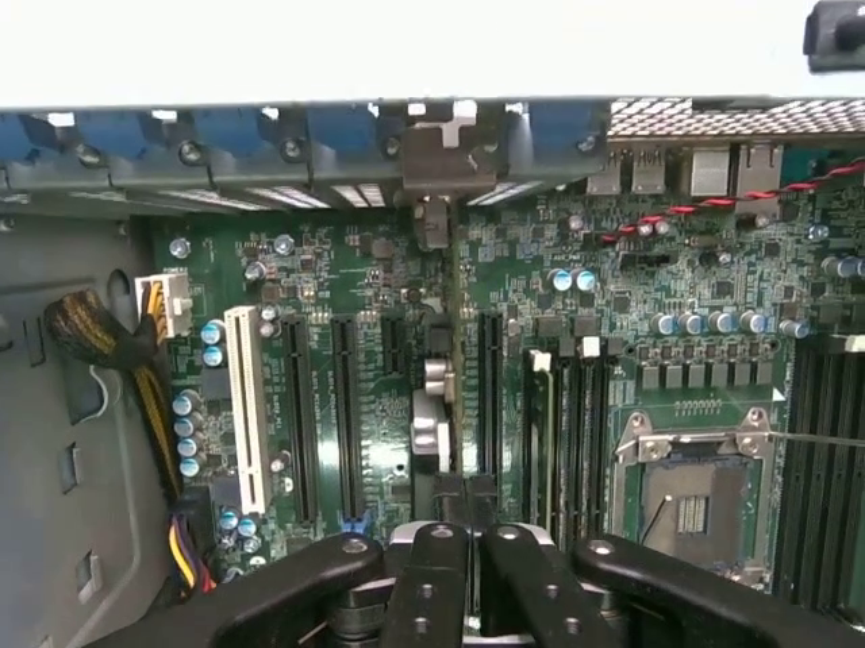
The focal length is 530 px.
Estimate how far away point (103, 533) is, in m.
0.184
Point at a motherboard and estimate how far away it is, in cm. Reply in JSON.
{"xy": [626, 334], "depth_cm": 23.1}
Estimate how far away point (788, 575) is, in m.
0.254
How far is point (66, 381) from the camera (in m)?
0.167
